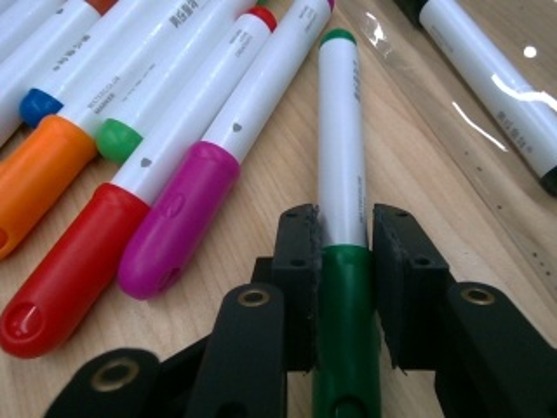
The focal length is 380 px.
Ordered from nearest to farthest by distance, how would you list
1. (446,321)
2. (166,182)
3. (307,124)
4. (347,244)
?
(446,321) → (347,244) → (166,182) → (307,124)

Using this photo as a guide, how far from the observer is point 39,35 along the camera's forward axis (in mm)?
139

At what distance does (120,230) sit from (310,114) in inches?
2.97

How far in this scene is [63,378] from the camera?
10.4cm

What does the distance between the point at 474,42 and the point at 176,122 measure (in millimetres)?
110

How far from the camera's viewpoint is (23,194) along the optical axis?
0.372ft

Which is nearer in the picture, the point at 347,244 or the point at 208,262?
the point at 347,244

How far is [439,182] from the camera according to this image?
4.89 inches

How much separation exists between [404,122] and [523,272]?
6.4 centimetres

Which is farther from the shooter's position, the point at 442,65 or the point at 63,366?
the point at 442,65

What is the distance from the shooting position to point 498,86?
127mm

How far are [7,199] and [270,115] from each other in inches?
3.29

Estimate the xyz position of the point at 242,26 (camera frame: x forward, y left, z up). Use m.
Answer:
(0.139, 0.013, 0.066)

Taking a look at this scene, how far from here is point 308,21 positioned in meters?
0.138

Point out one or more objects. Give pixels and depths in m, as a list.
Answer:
- dark green marker (340, 131): 0.106 m
- black marker (500, 93): 0.126 m

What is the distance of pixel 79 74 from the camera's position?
0.435 feet

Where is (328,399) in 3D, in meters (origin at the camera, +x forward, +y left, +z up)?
(0.074, -0.010, -0.038)

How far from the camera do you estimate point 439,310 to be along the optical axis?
0.068 meters
